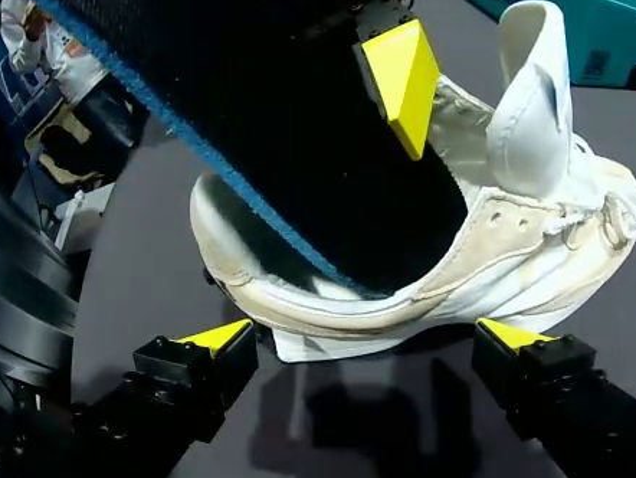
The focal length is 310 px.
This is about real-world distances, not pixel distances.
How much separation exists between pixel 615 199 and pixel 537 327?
89mm

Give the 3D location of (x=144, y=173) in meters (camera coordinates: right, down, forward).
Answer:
(-0.219, -0.076, 0.330)

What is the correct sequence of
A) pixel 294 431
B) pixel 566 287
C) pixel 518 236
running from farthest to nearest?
1. pixel 294 431
2. pixel 566 287
3. pixel 518 236

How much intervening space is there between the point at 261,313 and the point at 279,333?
54 millimetres

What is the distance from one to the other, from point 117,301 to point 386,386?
0.248 m

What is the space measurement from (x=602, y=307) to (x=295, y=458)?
0.233 m

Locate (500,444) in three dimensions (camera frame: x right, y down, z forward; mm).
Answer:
(102, 127, 127)

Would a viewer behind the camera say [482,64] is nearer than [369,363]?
No

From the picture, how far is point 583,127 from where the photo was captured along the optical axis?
22.2 centimetres

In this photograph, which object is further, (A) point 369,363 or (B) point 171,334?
(B) point 171,334

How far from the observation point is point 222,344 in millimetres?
95

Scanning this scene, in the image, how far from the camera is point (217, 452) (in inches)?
6.42

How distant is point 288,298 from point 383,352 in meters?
0.093

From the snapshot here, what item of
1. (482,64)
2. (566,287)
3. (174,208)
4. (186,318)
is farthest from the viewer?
(482,64)

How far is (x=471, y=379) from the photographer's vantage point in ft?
0.504

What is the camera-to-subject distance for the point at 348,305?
114 millimetres

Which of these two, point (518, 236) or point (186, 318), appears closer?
point (518, 236)

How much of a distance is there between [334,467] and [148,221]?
0.276 m

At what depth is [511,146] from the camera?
7.3 centimetres

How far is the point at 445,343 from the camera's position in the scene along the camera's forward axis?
169mm

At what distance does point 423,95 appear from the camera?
0.079 metres

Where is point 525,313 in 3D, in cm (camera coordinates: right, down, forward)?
(11.0, 4.3, 13.3)

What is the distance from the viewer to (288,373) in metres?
0.184
